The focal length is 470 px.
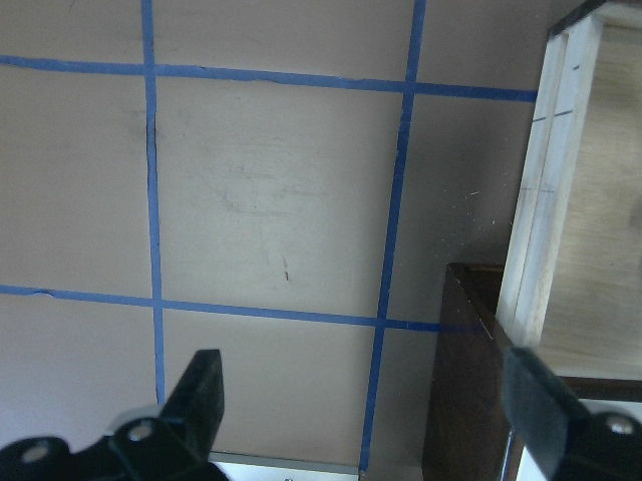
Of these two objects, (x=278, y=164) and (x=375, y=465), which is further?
(x=375, y=465)

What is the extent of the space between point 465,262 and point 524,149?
0.393 ft

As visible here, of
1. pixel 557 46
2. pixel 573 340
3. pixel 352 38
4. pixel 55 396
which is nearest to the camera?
pixel 557 46

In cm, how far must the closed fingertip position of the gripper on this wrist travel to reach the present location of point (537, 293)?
18.2

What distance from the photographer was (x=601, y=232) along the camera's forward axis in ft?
1.10

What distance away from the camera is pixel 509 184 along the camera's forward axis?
445 mm

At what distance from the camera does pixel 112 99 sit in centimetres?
44.2

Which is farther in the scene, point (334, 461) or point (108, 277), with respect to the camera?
point (334, 461)

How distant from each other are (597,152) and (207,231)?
1.142ft

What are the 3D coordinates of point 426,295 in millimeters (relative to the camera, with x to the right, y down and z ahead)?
(100, 57, 481)

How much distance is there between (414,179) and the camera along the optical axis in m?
0.45

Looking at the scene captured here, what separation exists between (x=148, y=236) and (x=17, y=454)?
41.0cm

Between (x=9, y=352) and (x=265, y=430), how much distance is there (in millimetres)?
303

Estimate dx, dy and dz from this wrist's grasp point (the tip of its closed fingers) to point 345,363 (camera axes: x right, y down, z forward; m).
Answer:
(0.007, 0.096, 0.350)

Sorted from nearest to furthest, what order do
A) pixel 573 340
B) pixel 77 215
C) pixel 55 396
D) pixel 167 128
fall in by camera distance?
pixel 573 340 < pixel 167 128 < pixel 77 215 < pixel 55 396

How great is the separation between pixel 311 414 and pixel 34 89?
17.20 inches

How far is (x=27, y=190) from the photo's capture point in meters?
0.47

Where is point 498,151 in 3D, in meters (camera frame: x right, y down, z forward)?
(0.157, -0.082, 0.437)

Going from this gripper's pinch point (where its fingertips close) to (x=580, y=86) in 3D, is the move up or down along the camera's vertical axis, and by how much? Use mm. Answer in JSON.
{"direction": "up", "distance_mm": 129}

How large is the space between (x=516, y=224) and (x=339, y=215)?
174mm

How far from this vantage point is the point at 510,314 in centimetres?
33.2

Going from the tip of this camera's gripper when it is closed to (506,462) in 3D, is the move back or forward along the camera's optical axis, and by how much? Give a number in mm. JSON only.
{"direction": "forward", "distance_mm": 127}

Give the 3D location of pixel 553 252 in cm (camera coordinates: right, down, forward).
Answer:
(13.9, 0.8, 29.0)

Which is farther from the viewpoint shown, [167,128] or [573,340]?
[167,128]

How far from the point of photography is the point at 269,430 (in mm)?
540

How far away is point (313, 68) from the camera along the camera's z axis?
42.4 cm

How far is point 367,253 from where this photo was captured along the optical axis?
47.2 cm
